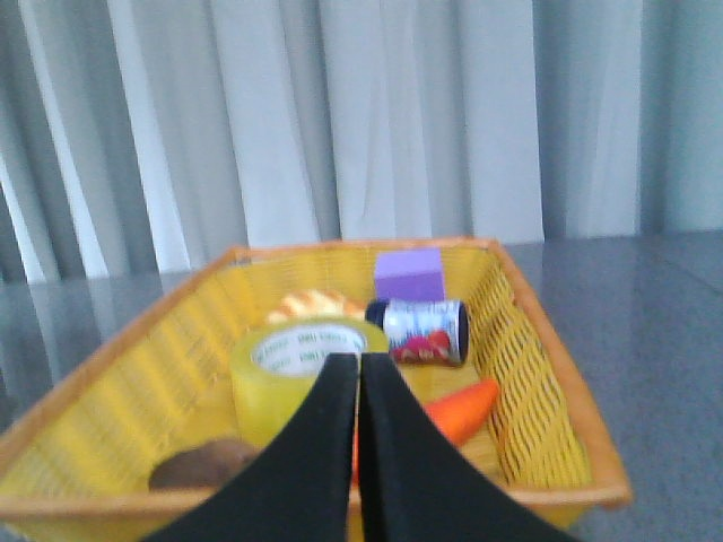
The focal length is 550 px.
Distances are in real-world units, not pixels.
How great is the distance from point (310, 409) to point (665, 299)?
1.799 ft

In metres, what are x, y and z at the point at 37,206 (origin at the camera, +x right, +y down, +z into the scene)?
(-0.441, -0.072, 0.774)

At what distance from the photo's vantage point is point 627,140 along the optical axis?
69.8 cm

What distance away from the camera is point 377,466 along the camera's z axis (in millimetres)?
75

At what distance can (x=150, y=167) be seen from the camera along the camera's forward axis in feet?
2.464

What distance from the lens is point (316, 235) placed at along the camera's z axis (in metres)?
0.786

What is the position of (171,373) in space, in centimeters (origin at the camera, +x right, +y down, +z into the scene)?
(-13.5, 8.3, 40.5)

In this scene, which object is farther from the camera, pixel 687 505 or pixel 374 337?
pixel 374 337

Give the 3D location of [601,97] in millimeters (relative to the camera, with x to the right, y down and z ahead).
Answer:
(293, -193, 674)

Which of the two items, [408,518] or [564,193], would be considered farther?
[564,193]

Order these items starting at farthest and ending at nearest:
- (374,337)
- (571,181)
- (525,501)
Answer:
(571,181) > (374,337) > (525,501)

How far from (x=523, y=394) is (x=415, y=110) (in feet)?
1.462

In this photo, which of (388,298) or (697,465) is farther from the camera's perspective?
(388,298)

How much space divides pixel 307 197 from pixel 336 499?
71.4 centimetres

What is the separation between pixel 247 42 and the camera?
69.5 centimetres

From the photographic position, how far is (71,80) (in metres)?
0.711

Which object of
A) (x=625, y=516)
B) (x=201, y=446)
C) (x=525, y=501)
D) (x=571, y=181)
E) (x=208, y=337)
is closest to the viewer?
(x=525, y=501)

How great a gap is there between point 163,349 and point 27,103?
51.2 cm

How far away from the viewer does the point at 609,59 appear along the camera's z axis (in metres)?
0.657

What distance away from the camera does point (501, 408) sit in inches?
13.98

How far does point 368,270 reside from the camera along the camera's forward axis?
0.568m

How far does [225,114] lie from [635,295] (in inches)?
21.25

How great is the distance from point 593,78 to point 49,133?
698 millimetres
